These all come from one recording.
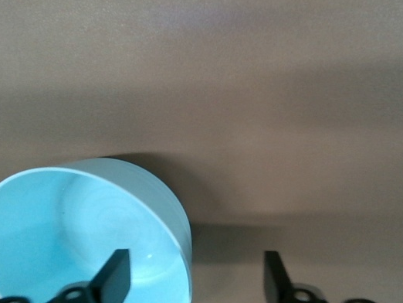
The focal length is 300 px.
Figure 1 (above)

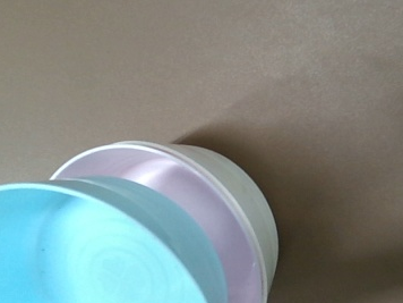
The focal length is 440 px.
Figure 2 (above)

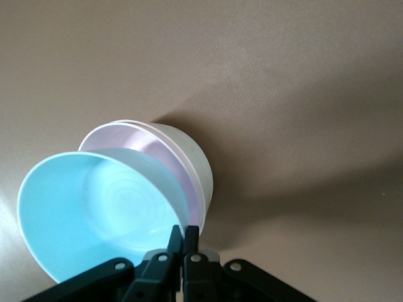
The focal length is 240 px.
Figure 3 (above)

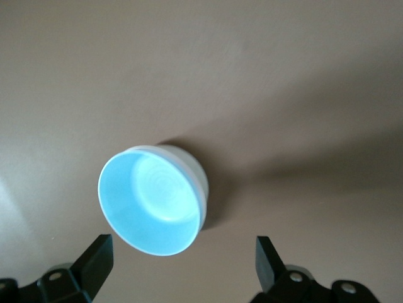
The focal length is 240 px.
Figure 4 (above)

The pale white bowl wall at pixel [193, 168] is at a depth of 10.2 inches.
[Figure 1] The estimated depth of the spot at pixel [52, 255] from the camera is 7.9 inches.
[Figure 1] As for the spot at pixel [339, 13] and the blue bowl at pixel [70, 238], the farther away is the blue bowl at pixel [70, 238].
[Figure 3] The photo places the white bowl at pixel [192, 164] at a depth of 7.2 inches.
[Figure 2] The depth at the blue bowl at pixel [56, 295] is 7.8 inches.
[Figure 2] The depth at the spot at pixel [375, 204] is 7.7 inches.
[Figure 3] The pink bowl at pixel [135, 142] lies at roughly 8.7 inches from the camera.
